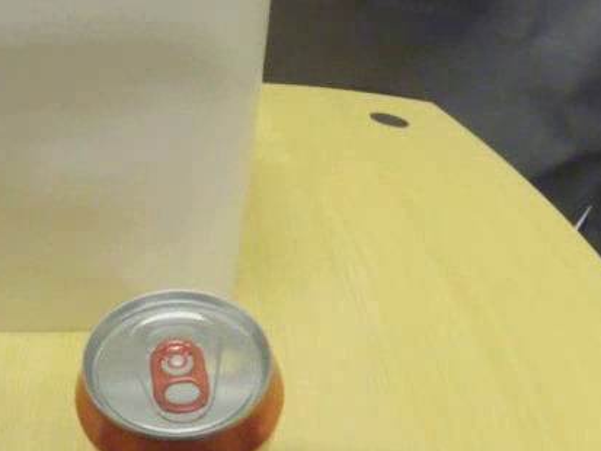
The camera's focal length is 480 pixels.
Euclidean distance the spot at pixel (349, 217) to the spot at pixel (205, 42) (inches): 10.1
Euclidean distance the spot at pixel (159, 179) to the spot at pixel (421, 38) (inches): 26.7
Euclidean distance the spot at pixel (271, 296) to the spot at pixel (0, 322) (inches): 6.9
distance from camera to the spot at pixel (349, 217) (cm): 40.4
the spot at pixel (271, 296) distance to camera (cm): 30.1
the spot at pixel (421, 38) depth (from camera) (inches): 28.0
